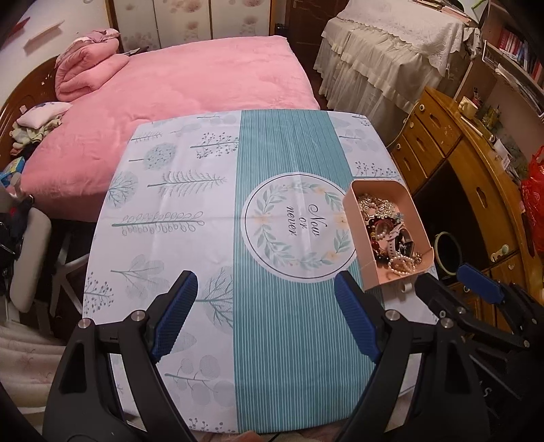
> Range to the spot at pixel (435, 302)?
Approximately 3.6 inches.
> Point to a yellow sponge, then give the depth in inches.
The camera can't see the yellow sponge from here.
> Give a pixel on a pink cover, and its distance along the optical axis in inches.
(176, 88), 32.5 inches
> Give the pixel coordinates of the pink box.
(352, 207)
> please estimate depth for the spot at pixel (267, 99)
Around 29.3 inches.
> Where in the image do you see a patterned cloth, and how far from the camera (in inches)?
(289, 323), 10.2 inches
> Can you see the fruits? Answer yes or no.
No
